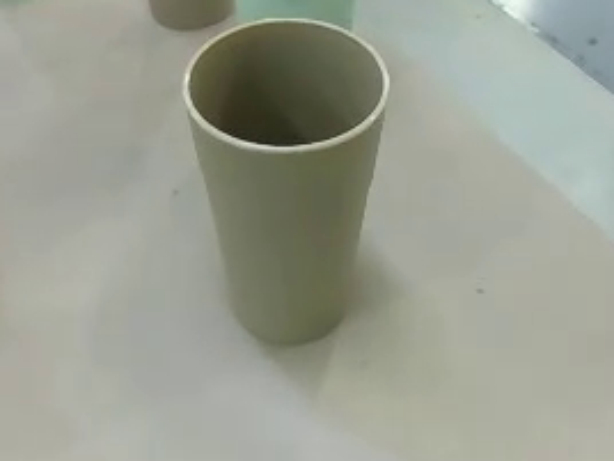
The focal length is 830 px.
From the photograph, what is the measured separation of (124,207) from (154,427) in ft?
0.513

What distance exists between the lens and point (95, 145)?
546mm

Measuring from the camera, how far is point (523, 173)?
0.533 m

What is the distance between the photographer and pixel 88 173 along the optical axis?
53.0cm

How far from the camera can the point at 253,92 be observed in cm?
39.5

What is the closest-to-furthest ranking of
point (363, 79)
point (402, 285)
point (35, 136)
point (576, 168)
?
point (363, 79) → point (402, 285) → point (35, 136) → point (576, 168)

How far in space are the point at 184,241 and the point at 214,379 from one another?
0.098 m

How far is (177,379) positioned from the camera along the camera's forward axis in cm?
43.3

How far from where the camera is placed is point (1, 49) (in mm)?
620

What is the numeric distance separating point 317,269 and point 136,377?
122 millimetres

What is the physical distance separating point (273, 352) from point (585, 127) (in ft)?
5.407

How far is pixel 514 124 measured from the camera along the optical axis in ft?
6.224

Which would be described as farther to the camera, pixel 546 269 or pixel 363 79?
pixel 546 269

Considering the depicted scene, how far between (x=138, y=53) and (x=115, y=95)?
4.7 centimetres

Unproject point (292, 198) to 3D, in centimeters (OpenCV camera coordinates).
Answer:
(-0.6, -1.3, 34.5)

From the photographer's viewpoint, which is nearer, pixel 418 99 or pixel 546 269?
pixel 546 269

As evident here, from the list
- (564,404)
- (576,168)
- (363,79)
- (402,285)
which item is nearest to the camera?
(363,79)

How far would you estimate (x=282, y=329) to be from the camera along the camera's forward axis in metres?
0.434

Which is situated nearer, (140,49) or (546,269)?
(546,269)

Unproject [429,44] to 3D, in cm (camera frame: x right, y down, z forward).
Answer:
(31.6, -47.8, 207.1)

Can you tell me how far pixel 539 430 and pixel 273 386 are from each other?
0.144 m

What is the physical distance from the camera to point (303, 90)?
1.302 ft

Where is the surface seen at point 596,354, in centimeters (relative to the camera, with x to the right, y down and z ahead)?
(16.5, 6.7, 44.4)
